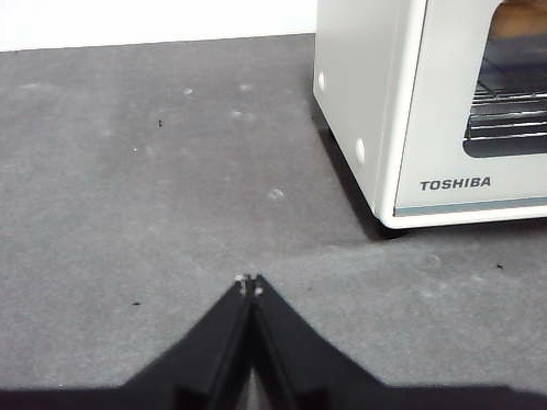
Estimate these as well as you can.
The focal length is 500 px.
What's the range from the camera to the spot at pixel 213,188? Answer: Roughly 387 millimeters from the viewpoint.
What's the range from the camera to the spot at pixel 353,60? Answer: Roughly 323 millimeters from the viewpoint.
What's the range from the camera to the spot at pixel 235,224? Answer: Roughly 348 millimeters from the viewpoint.
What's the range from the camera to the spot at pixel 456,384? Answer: Roughly 244 millimeters from the viewpoint.
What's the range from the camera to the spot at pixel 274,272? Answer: Roughly 307 millimeters from the viewpoint.
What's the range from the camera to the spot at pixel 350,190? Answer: Roughly 385 millimeters from the viewpoint.
